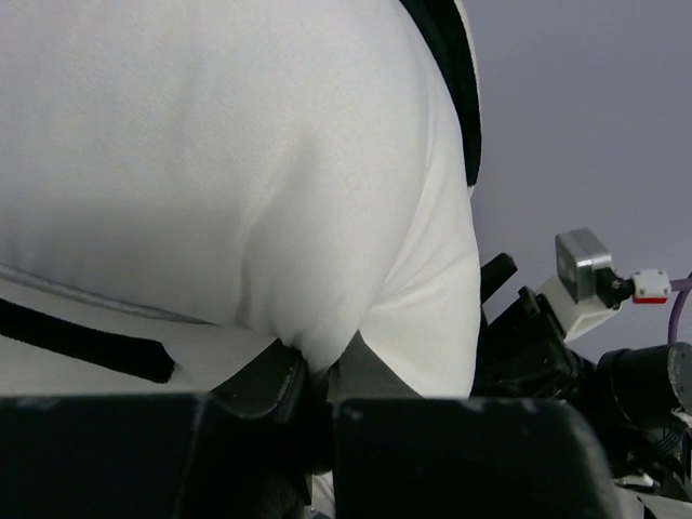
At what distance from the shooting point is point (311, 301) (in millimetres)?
111

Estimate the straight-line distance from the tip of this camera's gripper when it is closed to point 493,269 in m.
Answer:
0.239

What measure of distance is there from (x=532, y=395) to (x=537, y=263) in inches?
20.26

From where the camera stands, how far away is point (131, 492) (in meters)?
0.029

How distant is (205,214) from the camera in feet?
0.363

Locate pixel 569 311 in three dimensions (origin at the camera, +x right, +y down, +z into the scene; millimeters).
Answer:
(160, 33, 293)

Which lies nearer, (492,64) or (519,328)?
(519,328)

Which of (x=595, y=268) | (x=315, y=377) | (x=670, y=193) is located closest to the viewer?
(x=315, y=377)

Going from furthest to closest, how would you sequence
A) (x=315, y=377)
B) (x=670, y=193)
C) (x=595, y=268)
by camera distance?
(x=670, y=193) → (x=595, y=268) → (x=315, y=377)

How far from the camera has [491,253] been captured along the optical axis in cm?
77.7

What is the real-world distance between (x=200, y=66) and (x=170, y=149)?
0.93 inches

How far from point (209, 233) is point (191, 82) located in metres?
0.039

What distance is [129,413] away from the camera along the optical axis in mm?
32

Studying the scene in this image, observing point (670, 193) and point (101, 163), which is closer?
point (101, 163)

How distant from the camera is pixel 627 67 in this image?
0.588m

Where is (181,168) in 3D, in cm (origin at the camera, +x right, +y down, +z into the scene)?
(-4.1, -2.5, 10.9)

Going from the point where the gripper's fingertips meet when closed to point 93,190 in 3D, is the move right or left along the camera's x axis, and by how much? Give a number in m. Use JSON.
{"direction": "left", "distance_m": 0.058}

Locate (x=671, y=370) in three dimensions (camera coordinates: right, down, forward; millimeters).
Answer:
(214, 68, 268)

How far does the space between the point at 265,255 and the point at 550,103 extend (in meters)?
0.701

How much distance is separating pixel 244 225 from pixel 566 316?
0.264 meters

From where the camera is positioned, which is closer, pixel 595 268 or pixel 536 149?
pixel 595 268

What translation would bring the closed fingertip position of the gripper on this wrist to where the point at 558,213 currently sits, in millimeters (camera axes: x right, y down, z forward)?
(363, -100, 538)

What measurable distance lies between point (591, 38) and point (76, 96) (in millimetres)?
725

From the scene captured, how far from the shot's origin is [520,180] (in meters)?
0.717

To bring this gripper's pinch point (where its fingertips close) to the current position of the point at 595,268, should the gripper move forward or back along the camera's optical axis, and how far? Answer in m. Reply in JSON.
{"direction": "forward", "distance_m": 0.123}

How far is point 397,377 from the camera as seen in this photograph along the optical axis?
0.085 meters

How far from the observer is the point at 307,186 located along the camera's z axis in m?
0.114
